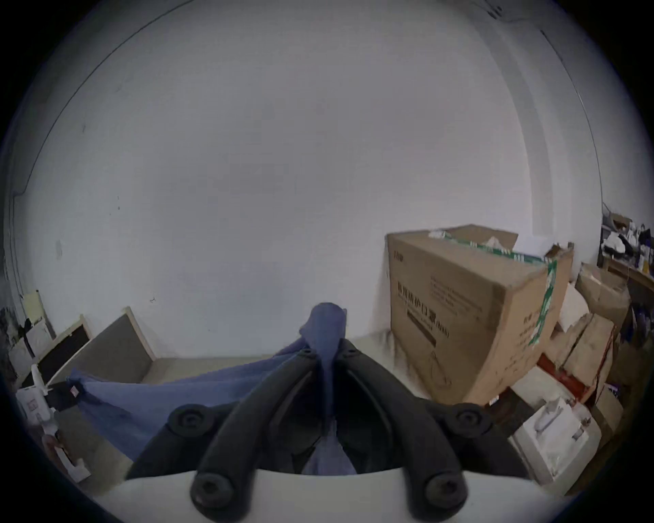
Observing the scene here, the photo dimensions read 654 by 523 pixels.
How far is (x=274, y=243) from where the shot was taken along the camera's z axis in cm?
78.2

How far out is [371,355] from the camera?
79.8 centimetres

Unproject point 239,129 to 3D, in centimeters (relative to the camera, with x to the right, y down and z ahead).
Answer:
(-36.0, -54.7, 62.9)

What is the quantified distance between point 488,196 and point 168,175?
1699 millimetres

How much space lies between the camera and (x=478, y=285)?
1.092 ft

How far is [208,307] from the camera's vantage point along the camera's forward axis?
815 mm

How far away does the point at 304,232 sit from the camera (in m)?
0.785

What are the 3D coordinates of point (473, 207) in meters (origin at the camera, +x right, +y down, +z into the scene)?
(0.816, -0.300, 0.851)

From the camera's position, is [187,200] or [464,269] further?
[187,200]

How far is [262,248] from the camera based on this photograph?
2.556ft

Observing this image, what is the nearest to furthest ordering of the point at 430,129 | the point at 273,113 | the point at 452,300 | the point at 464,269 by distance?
1. the point at 464,269
2. the point at 452,300
3. the point at 273,113
4. the point at 430,129

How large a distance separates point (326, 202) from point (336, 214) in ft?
0.210

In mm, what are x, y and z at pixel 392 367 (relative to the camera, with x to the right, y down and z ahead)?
(273, 443, 701)

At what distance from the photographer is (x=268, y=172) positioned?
2.298 feet

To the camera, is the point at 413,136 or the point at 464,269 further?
the point at 413,136

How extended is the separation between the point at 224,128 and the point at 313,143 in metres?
0.392

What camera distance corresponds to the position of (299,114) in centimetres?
64.4

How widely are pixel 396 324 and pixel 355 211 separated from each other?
566mm

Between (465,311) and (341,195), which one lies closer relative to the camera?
(465,311)

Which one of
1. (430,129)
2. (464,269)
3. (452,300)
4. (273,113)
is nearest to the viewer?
(464,269)

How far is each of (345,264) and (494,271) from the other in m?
0.597

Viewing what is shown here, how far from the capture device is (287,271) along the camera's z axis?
2.691 feet

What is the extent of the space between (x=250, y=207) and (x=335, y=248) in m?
0.394
